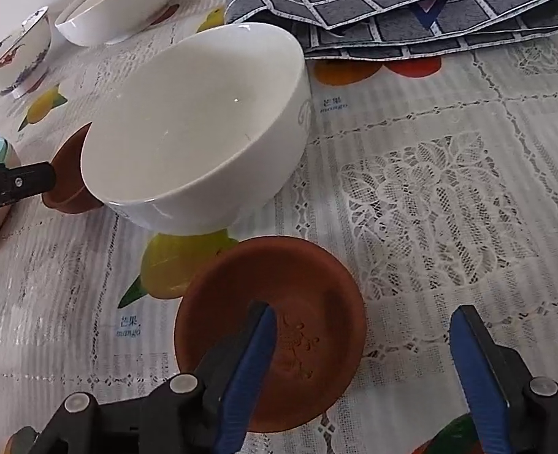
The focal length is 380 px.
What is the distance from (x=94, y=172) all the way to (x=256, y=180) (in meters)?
0.09

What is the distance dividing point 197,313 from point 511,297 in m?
0.12

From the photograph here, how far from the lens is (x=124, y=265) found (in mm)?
209

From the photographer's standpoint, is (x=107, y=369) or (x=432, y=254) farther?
(x=107, y=369)

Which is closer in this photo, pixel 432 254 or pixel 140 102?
pixel 432 254

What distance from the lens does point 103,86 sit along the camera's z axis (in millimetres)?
351

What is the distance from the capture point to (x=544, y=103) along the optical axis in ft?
0.56

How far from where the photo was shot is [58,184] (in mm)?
238

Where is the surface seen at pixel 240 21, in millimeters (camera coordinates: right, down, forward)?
(-28, -119, 199)

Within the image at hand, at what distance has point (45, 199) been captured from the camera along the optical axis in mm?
225

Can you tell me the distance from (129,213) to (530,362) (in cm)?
17.1

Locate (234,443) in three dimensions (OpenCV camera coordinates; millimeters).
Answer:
(-12, 48, 75)

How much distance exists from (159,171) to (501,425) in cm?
19.7

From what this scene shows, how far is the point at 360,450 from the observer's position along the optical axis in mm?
123

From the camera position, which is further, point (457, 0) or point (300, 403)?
point (457, 0)

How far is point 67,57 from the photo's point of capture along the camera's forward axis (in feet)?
1.55

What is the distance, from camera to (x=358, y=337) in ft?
0.38

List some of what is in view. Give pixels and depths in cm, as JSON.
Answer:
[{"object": "white ceramic bowl", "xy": [198, 127], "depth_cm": 21.7}]
